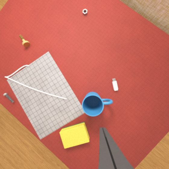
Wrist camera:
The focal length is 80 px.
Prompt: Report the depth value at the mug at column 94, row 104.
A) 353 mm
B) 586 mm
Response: A

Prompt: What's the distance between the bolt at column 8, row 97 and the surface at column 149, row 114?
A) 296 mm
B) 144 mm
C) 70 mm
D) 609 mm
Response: D

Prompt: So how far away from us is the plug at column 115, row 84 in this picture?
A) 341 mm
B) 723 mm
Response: A

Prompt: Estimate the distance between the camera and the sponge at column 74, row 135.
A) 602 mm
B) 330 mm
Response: B

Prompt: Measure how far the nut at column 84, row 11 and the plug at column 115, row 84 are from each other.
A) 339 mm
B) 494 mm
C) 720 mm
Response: A

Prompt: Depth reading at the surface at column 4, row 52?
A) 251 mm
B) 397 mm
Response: B

